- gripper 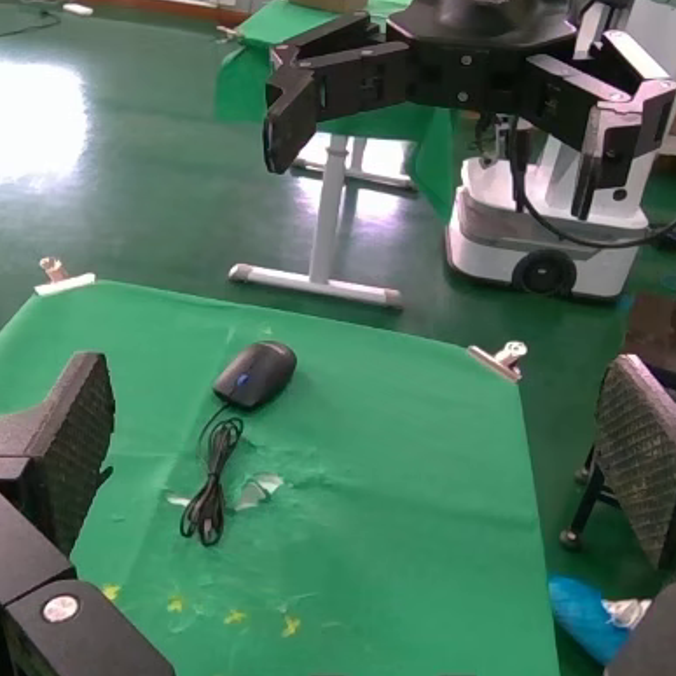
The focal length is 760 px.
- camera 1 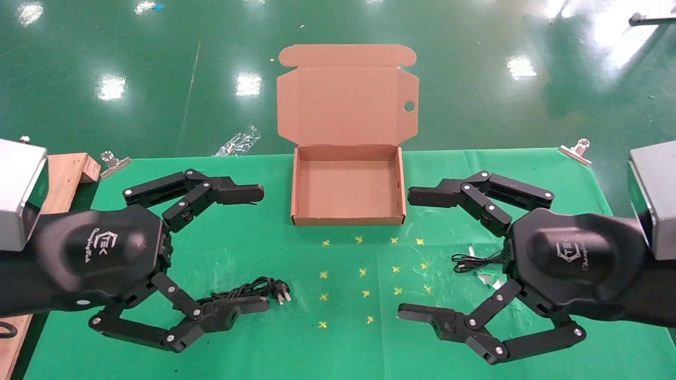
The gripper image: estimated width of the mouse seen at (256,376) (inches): 2.4
